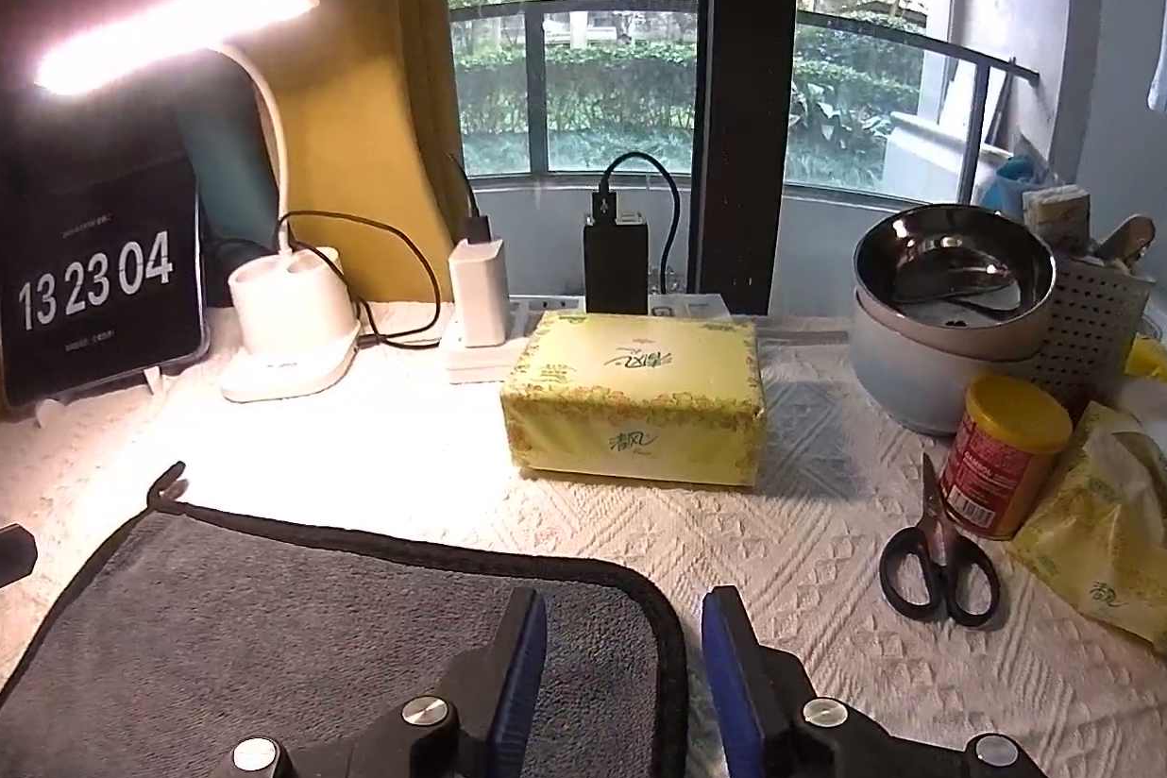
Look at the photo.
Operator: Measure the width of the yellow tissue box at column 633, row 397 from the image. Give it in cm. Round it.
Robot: Roughly 12 centimeters.
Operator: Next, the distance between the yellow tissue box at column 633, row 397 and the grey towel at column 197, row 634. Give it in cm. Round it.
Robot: Roughly 22 centimeters.
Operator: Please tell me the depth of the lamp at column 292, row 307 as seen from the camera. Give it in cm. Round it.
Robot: Roughly 35 centimeters.
